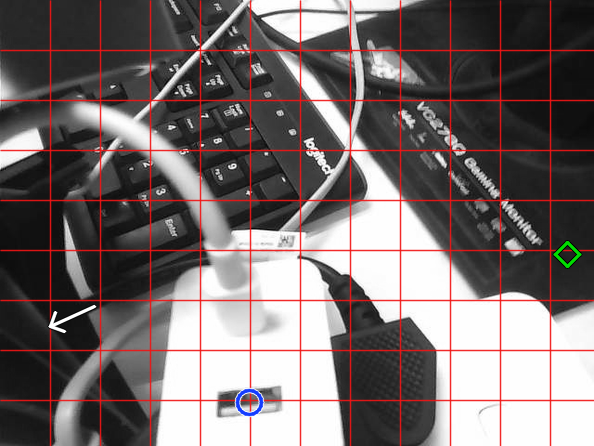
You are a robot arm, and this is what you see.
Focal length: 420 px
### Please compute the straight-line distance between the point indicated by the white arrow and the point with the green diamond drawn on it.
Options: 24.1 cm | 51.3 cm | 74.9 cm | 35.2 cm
24.1 cm

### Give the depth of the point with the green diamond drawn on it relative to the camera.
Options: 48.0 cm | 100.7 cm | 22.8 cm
22.8 cm

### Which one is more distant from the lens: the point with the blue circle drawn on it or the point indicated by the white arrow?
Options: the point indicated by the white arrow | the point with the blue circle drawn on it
the point indicated by the white arrow

